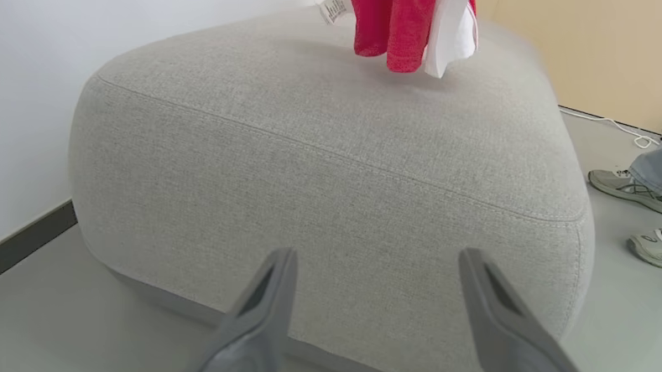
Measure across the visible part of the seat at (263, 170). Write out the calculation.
Actual size ≈ 51.5 cm
Endpoints: (71, 130), (594, 241)
Size in the image = √((594 - 71)² + (241 - 130)²) = 535 px
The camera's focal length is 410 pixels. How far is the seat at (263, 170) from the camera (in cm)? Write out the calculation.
Depth = focal length × actual size / size in the image = 410 × 51.5 / 535 = 39.5 cm
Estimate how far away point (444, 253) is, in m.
0.352
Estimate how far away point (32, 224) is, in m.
0.601
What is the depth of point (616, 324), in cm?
76.7
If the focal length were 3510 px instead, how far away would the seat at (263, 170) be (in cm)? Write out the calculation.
Depth = focal length × actual size / size in the image = 3510 × 51.5 / 535 = 337.9 cm
